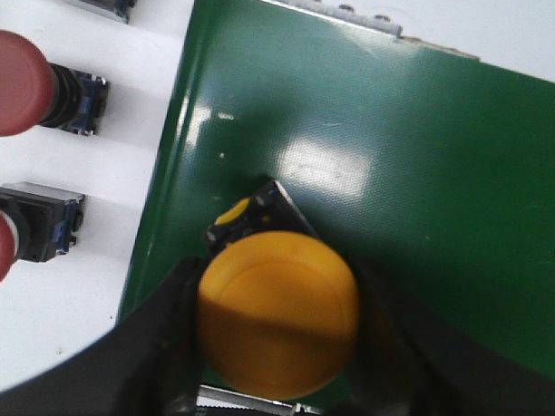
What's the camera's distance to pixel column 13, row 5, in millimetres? 223 millimetres from the camera.
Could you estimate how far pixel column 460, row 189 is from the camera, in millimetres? I'd say 177 millimetres.
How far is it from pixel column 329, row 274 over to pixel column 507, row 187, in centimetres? My estimate is 11.2 centimetres.
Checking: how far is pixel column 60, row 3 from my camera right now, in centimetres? Around 22.4 centimetres.
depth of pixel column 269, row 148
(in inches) It's about 6.8 inches away.
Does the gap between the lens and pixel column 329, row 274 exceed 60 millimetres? yes
